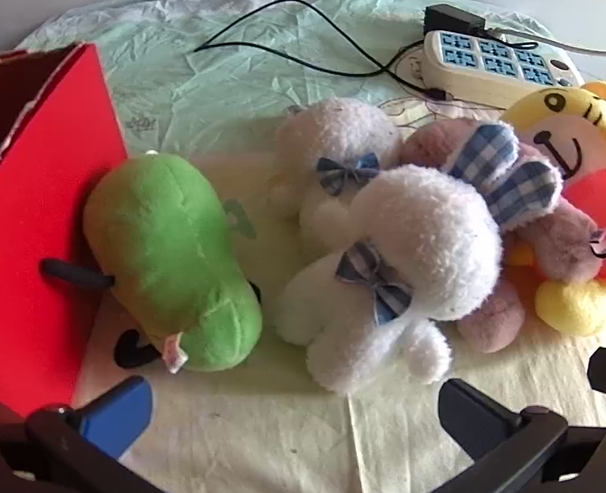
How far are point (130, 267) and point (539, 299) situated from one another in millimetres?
213

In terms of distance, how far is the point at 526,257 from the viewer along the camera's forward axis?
0.764 feet

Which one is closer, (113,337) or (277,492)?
(277,492)

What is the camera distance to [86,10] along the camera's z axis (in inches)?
21.42

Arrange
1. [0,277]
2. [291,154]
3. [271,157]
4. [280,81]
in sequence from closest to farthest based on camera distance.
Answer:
[0,277] → [291,154] → [271,157] → [280,81]

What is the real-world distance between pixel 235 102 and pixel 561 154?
273 mm

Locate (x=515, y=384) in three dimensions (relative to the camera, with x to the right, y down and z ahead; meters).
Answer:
(0.121, 0.077, 0.229)

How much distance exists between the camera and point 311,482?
0.654 feet

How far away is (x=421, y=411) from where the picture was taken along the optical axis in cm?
22.1

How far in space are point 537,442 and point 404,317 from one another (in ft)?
0.422

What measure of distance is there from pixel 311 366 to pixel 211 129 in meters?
0.230

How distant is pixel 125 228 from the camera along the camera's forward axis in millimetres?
210

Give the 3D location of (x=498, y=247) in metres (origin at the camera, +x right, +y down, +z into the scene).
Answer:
(0.091, 0.000, 0.198)

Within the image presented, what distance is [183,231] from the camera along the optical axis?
0.707 feet

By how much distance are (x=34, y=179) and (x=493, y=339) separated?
0.243 metres

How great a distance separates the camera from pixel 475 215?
19.1 cm

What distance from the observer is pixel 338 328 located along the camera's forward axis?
0.706 feet

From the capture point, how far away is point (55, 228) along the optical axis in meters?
0.205

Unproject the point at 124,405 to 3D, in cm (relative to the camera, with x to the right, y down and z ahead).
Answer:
(-4.9, 4.3, 11.1)

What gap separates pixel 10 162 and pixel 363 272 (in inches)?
6.58

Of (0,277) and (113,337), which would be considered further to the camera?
(113,337)

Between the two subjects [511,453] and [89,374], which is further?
[89,374]

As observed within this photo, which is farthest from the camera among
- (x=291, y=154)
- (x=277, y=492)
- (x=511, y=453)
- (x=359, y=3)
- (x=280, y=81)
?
(x=359, y=3)
